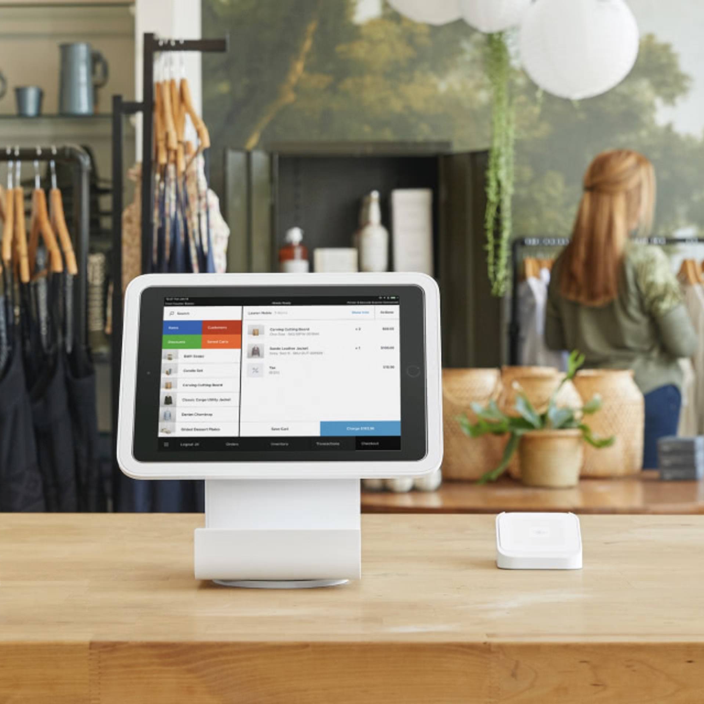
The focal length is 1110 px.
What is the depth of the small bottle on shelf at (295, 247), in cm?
423.0
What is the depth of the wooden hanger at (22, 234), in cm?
293.0
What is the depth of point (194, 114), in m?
2.795
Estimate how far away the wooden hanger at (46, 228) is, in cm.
289.3
